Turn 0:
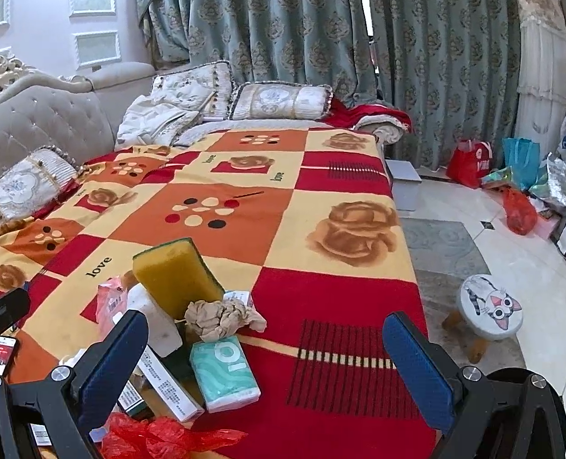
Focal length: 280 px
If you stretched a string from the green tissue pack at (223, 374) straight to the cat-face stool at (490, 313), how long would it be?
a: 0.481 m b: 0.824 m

b

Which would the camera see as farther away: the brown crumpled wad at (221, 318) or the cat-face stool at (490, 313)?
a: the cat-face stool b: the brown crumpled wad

a

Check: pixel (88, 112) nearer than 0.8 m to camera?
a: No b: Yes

a

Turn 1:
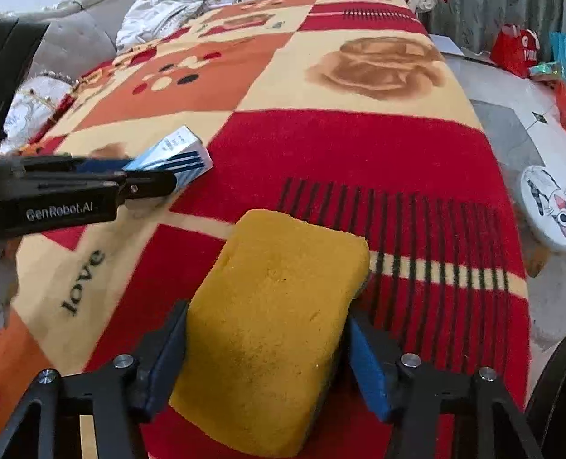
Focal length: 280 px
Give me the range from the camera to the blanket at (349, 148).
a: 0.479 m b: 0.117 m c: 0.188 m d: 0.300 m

c

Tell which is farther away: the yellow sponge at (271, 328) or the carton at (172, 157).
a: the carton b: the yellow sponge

a

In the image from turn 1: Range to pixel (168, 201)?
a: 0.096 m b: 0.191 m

b

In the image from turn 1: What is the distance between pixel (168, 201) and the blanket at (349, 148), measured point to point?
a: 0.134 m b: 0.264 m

a

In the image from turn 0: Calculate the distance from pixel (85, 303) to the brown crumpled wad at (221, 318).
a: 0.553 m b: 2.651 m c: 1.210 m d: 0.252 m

d

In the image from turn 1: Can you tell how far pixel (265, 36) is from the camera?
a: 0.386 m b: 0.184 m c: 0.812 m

a

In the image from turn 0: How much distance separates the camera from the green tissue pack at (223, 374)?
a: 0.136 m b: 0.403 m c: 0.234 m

c

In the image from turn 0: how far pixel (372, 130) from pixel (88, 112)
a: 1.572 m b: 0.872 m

a

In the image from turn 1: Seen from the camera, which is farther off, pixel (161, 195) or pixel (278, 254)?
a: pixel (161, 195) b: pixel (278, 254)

a

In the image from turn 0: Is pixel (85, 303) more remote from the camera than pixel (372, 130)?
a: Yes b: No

b

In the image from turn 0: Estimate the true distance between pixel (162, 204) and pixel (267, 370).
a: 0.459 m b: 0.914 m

a

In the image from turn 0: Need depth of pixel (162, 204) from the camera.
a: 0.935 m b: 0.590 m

b

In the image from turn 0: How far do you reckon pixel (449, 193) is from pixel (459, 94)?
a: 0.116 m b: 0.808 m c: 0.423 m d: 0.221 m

b

